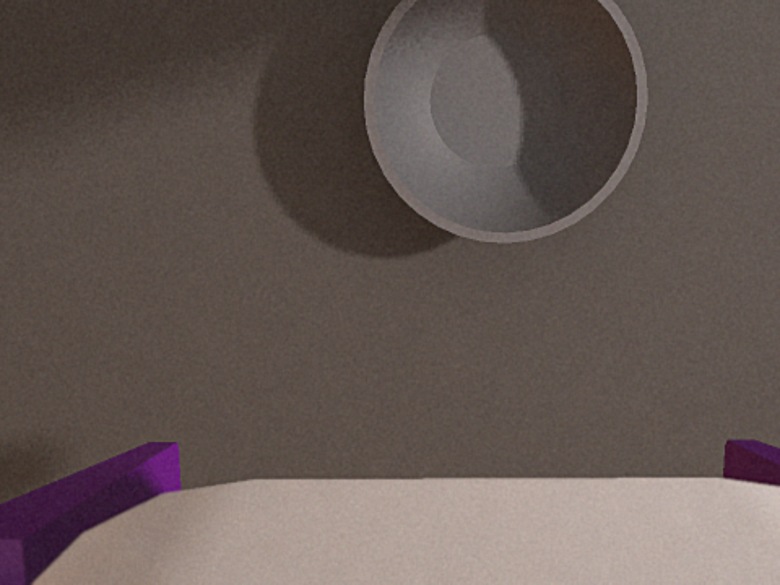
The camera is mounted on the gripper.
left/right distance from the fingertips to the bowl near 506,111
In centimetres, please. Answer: Looks like 2.2 centimetres right.
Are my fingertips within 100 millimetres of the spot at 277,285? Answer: No.
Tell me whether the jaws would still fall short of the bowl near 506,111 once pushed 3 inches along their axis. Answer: Yes.
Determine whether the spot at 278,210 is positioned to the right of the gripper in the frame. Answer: No.
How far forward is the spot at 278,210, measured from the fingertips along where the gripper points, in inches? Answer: Close to 5.5 inches.
